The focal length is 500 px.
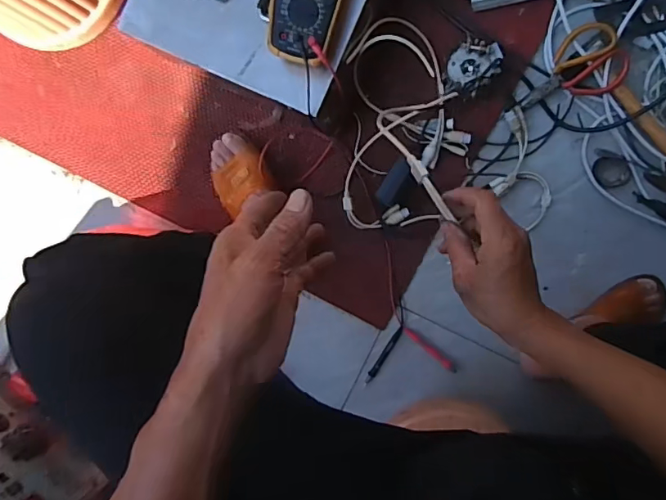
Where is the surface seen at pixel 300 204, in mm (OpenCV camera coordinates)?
(-21, -32, 364)

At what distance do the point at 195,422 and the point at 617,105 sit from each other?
0.776 meters

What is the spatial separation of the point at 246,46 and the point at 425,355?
55.9cm

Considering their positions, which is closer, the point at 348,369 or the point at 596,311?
the point at 596,311

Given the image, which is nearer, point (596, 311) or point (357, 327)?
point (596, 311)

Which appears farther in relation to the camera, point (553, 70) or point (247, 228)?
point (553, 70)

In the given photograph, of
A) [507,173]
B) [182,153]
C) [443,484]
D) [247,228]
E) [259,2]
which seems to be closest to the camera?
[247,228]

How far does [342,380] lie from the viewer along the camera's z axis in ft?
2.861

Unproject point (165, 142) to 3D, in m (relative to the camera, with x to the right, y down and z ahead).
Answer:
(-0.284, -0.185, 0.910)

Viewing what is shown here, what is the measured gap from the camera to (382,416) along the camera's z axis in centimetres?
88.1

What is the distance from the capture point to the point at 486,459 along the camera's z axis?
480 millimetres

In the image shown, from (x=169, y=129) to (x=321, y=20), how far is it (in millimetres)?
376

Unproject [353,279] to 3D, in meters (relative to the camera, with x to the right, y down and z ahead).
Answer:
(0.040, 0.052, 0.864)

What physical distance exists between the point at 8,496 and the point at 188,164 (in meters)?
0.557

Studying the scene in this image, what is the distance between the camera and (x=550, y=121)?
2.589 feet

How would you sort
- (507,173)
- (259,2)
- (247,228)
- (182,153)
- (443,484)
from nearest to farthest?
(247,228) < (443,484) < (259,2) < (507,173) < (182,153)

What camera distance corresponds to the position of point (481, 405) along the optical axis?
827 mm

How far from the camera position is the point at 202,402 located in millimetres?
336

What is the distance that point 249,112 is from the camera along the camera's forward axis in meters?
0.880

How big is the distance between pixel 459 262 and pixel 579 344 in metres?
0.131

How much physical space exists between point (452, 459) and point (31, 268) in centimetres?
41.8

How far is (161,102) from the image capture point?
902 millimetres

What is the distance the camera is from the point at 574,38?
2.442 ft
